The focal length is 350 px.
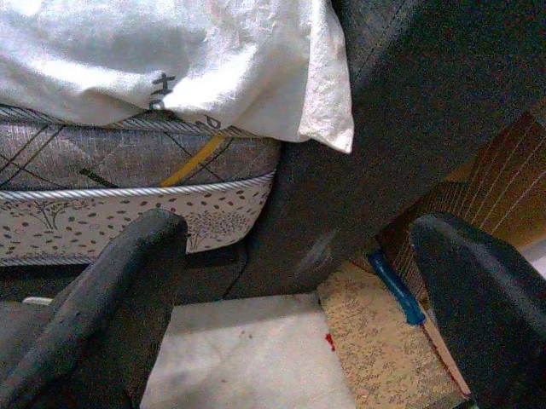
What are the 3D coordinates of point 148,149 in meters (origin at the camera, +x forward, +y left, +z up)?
(0.311, 0.111, 0.047)

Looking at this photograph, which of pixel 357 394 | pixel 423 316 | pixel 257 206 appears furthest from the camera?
pixel 423 316

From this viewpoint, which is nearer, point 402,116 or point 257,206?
point 402,116

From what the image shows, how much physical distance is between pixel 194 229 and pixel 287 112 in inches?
8.19

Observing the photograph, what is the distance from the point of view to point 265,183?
39.8cm

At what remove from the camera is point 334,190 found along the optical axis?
1.302 feet

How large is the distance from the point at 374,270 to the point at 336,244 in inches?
10.54

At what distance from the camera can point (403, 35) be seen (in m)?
0.233

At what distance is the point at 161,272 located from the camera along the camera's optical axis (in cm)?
8.1

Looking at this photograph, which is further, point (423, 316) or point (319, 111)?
point (423, 316)

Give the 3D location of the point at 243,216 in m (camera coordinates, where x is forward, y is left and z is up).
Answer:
(0.436, 0.037, -0.019)

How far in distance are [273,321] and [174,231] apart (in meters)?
0.673

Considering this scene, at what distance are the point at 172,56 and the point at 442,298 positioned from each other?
0.237 m

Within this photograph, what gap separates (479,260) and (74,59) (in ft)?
0.860

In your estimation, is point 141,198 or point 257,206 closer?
point 141,198

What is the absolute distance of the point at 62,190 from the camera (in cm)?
30.7

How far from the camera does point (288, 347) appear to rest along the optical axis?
69.9cm

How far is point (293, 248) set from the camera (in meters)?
0.529

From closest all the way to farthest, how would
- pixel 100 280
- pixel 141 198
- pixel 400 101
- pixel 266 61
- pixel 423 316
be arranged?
pixel 100 280 → pixel 266 61 → pixel 400 101 → pixel 141 198 → pixel 423 316

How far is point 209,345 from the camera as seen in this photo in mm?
651

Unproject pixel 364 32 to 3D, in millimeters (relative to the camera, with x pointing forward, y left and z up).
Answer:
(252, -67, 123)

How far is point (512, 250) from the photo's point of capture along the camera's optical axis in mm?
73

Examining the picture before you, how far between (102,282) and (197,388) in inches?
25.15
